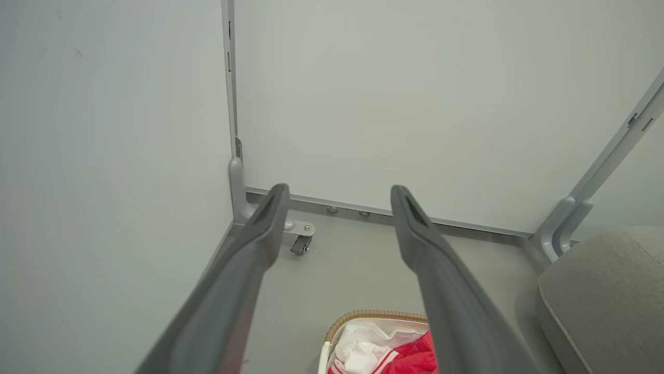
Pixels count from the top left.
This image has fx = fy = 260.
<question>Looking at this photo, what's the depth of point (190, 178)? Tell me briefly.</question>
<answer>Maybe 393mm.</answer>
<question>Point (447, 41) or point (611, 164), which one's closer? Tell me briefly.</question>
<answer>The closer one is point (447, 41).</answer>
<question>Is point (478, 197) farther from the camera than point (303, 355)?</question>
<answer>Yes.</answer>
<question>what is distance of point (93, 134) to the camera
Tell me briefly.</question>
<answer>Around 214mm.</answer>
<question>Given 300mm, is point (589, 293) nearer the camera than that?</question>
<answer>No.</answer>
